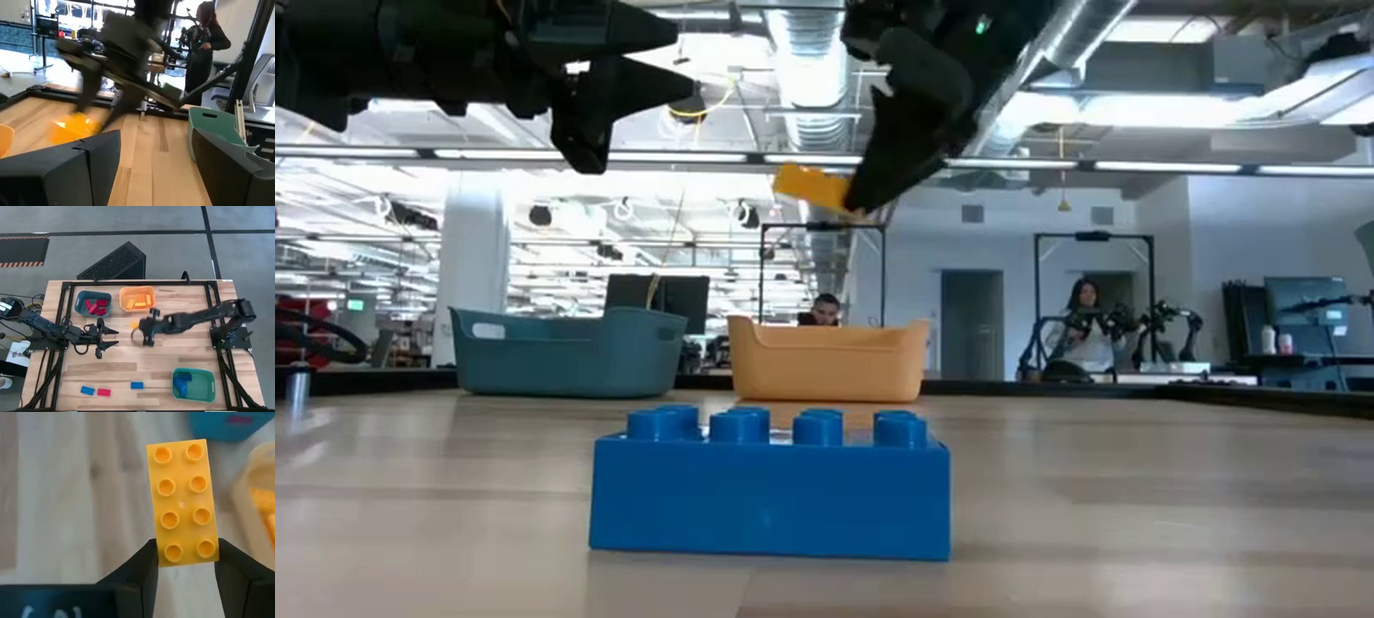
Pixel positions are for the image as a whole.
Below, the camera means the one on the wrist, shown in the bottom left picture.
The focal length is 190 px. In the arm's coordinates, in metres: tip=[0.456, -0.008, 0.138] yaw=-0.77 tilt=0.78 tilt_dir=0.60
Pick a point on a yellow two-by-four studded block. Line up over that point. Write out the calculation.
Yellow two-by-four studded block: at (182, 498)
Where the gripper would land: (182, 547)
Gap right in the picture ≈ -0.007 m
Gap up in the picture ≈ 0.020 m
Picture right, in the arm's axes = (cos(yaw), sin(yaw)) = (cos(-0.77), sin(-0.77)) = (0.718, -0.696)
Picture up, in the arm's axes = (-sin(yaw), cos(yaw)) = (0.696, 0.718)
Move = gap right * picture right + gap up * picture up = -0.007 * (0.718, -0.696) + 0.020 * (0.696, 0.718) = (0.009, 0.019) m
Goal = tip + move = (0.456, -0.008) + (0.009, 0.019) = (0.465, 0.011) m
Distance to move = sqrt(0.009^2 + 0.019^2) = 0.021 m
Lined up to begin with (within 0.02 m)? 0.021 >= 0.02, so no
